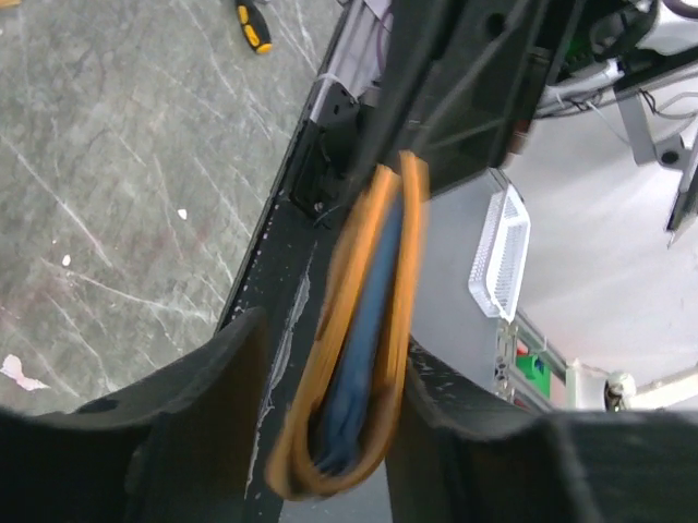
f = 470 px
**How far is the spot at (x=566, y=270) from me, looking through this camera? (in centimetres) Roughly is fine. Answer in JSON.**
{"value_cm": 157}

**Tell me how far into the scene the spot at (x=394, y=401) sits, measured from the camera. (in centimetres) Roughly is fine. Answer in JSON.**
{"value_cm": 9}

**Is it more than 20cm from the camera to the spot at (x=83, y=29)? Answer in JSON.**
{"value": true}

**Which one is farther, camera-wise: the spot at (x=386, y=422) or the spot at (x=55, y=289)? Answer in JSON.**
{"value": "spot at (x=55, y=289)"}

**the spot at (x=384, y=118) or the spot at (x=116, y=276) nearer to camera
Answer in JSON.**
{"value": "spot at (x=384, y=118)"}

